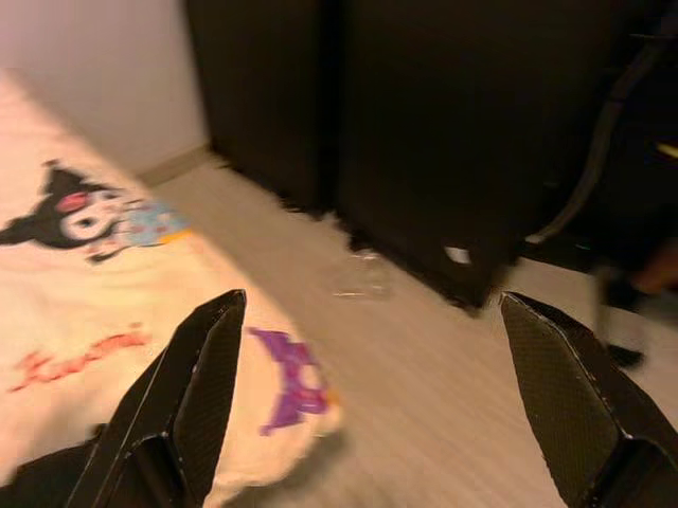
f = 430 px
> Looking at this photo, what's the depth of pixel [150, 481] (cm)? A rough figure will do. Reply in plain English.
The depth at pixel [150, 481] is 7 centimeters.
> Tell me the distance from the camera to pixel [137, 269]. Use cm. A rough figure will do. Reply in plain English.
Seen from the camera, pixel [137, 269] lies at a depth of 55 centimeters.
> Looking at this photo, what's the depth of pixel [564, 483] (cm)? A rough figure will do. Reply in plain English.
The depth of pixel [564, 483] is 8 centimeters.
